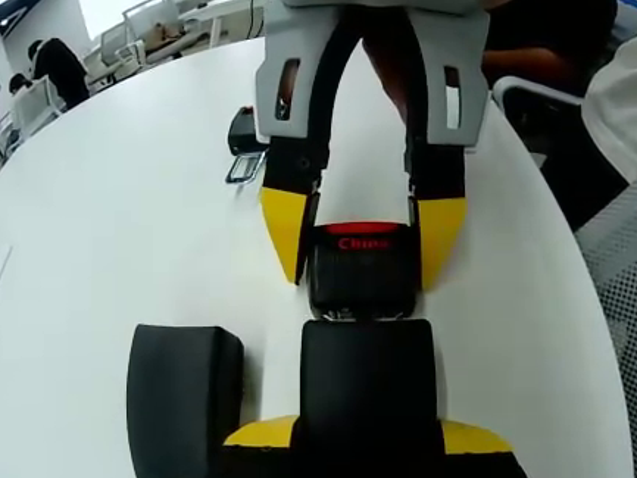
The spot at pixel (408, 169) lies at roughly 13.0 cm from the camera.
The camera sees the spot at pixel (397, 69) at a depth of 13.3 cm.
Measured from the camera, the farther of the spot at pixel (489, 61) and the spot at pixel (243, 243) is the spot at pixel (489, 61).
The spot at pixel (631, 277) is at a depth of 11.7 cm.
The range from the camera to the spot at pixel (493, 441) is 6.9 cm.
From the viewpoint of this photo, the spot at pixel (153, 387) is 10.1 cm away.
